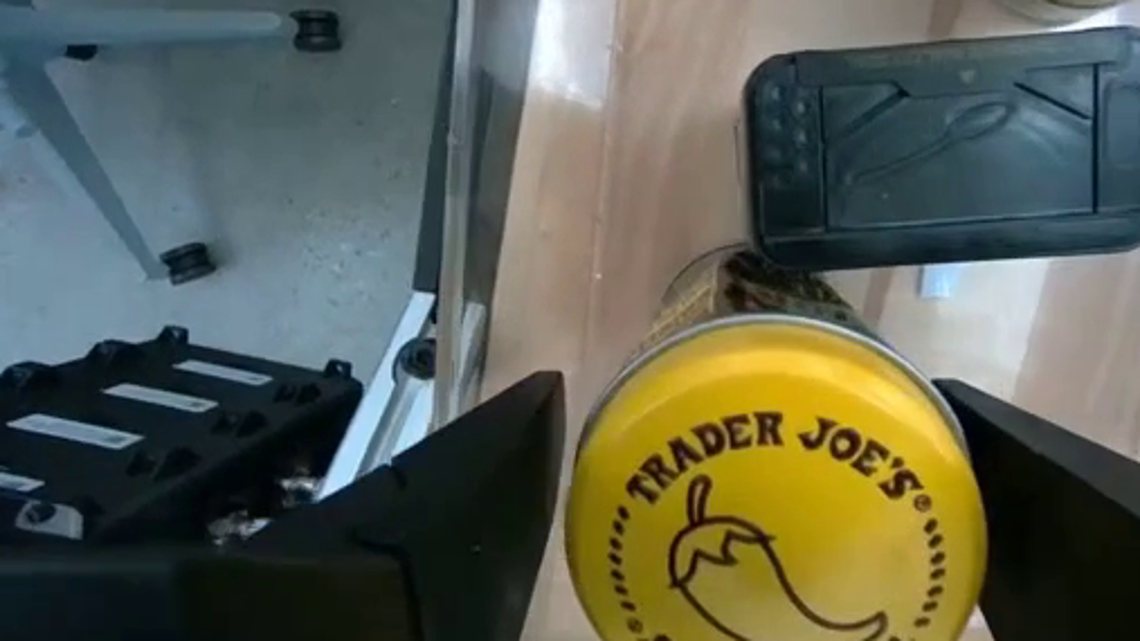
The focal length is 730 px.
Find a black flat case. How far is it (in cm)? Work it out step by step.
Pixel: (950, 145)
Opposite edges: (951, 41), (964, 261)
Size in the image = √((964 - 951)² + (261 - 41)²) = 220 px
Real size ≈ 3.0 cm
Depth = focal length × real size / size in the image = 730 × 3.0 / 220 = 10.0 cm
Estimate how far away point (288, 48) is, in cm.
104.0
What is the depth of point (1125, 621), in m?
0.064
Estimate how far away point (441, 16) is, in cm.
101.7
